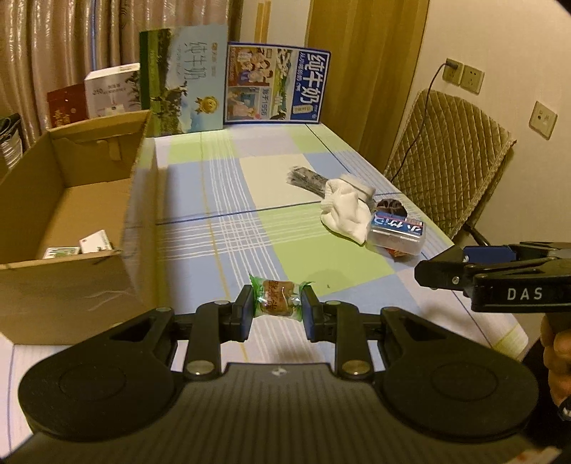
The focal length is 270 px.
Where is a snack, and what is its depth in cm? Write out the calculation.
Pixel: (276, 297)
Edge pixels: (275, 315), (279, 280)
Span in pixels = √((279 − 275)² + (315 − 280)²) = 35 px
True span ≈ 2.0 cm
Distance from the camera = focal length × true span / span in pixels = 270 × 2.0 / 35 = 15.4 cm
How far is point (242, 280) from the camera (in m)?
0.314
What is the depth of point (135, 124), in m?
0.382
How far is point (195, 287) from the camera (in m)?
0.296
